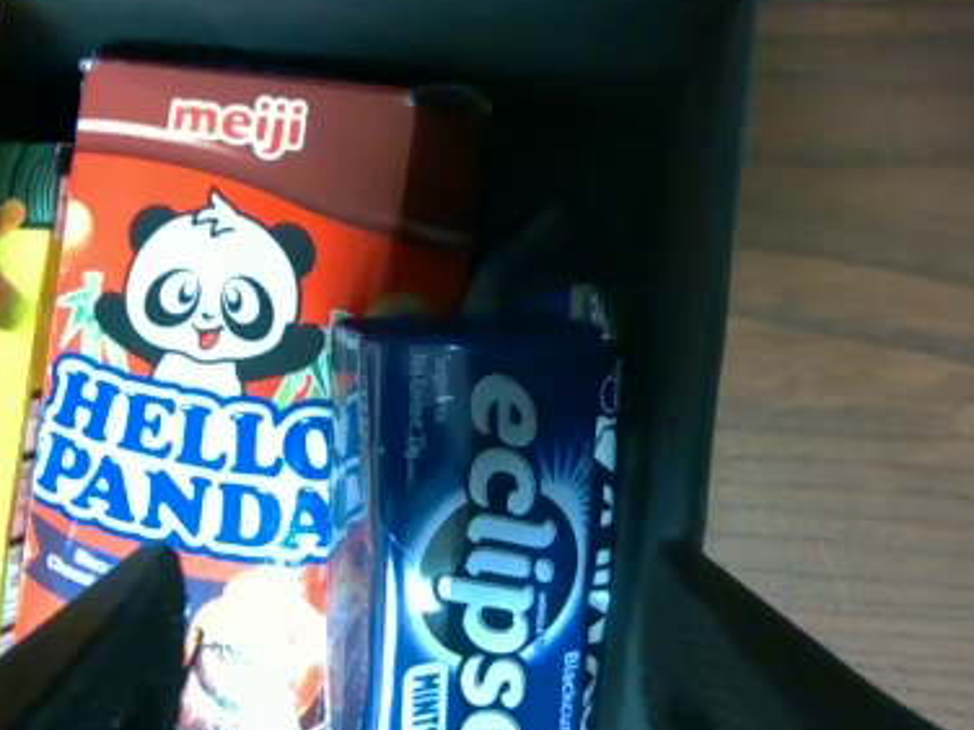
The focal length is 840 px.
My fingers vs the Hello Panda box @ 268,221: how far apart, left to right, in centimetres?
Left by 2.2 cm
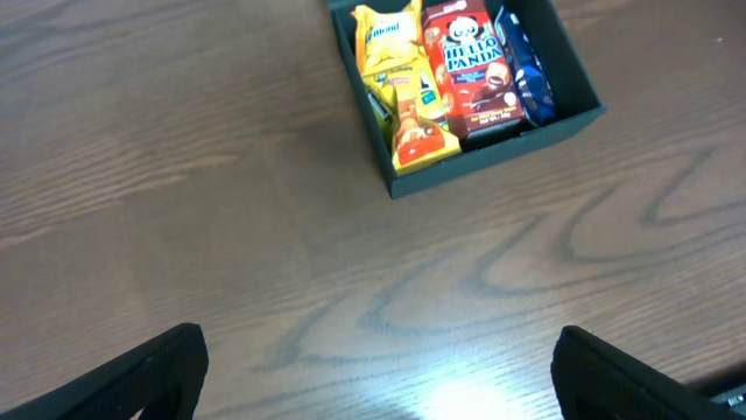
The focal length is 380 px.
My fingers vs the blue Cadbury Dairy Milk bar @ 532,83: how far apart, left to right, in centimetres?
Right by 15.6 cm
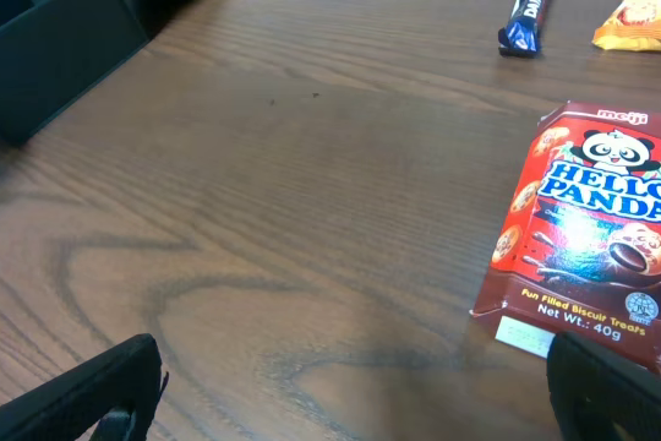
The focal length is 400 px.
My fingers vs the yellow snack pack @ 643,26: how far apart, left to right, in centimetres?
Right by 21.6 cm
